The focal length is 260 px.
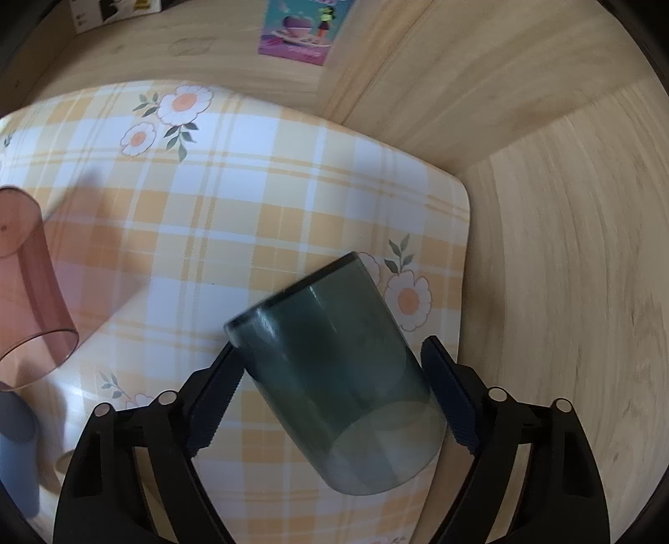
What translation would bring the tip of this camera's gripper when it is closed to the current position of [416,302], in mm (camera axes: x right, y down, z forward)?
(56, -21, 35)

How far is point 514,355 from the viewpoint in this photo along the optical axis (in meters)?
0.130

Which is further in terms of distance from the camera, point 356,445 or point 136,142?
point 136,142

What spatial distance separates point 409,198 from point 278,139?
0.093m

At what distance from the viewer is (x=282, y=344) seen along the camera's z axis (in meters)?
0.084

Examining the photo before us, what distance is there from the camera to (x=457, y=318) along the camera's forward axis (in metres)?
0.176

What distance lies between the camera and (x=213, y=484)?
110 mm

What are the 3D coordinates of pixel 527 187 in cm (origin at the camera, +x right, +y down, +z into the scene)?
(13.2, -6.1, 12.8)

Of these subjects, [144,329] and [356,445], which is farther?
[144,329]

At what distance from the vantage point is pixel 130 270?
11.0 centimetres

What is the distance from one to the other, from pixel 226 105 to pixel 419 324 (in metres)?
0.193

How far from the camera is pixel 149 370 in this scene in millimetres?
109

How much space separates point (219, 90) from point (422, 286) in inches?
7.73

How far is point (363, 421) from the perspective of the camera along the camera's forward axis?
8.2 centimetres

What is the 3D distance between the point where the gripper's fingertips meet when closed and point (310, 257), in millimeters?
51

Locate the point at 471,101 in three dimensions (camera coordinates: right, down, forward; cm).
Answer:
(8.5, -10.6, 11.0)

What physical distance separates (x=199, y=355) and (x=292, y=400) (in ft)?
0.213

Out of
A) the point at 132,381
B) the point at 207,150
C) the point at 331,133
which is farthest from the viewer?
the point at 331,133

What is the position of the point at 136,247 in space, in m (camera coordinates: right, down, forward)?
(-0.107, -0.017, 0.112)

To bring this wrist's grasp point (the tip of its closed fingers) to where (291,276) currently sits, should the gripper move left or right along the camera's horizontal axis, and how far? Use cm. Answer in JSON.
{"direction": "left", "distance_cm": 2.2}

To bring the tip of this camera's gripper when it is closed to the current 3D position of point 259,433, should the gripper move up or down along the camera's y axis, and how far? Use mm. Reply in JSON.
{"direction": "down", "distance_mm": 53}

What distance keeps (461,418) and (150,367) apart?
147 millimetres

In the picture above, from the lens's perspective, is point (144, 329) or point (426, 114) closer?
point (144, 329)

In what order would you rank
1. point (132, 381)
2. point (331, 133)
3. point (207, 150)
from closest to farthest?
point (132, 381)
point (207, 150)
point (331, 133)

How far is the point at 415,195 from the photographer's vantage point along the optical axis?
16.4 cm

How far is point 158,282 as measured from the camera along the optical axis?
116mm

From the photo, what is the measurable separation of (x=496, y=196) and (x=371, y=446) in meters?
0.180
